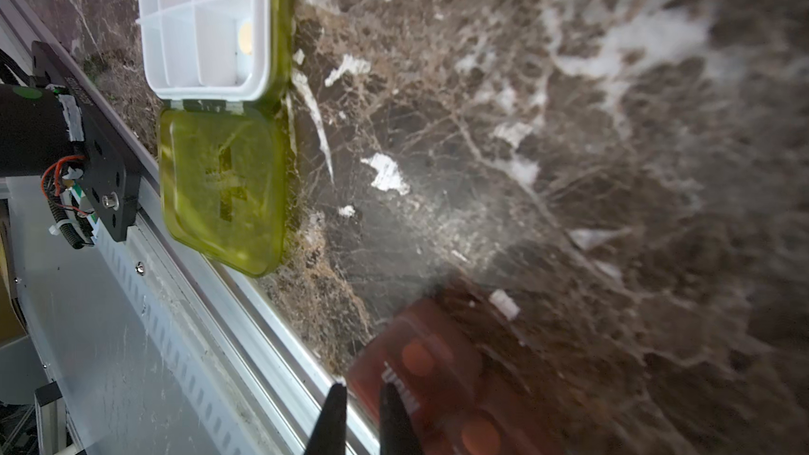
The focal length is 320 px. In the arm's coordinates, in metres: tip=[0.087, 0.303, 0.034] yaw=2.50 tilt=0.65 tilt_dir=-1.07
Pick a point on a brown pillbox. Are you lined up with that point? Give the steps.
Brown pillbox: at (450, 402)
Spot straight below the gripper: (370, 392)
Error right in the image ≈ 0.024 m
Error up in the image ≈ 0.005 m (measured in the arm's xy plane; from this camera angle, the point appears below the landing spot)
Image right, in the arm's axes = (cos(yaw), sin(yaw)) = (cos(2.50), sin(2.50)) = (-0.801, 0.598)
Image up, in the arm's axes = (-sin(yaw), cos(yaw)) = (-0.598, -0.801)
Move = error right × image right + error up × image up = 0.024 × (-0.801, 0.598) + 0.005 × (-0.598, -0.801) = (-0.022, 0.010) m
New position = tip + move = (0.087, 0.303) + (-0.022, 0.010) = (0.065, 0.313) m
Length of the move = √((-0.022)² + 0.010²) = 0.024 m
Lined up (within 0.02 m)? 0.024 ≥ 0.02, so no
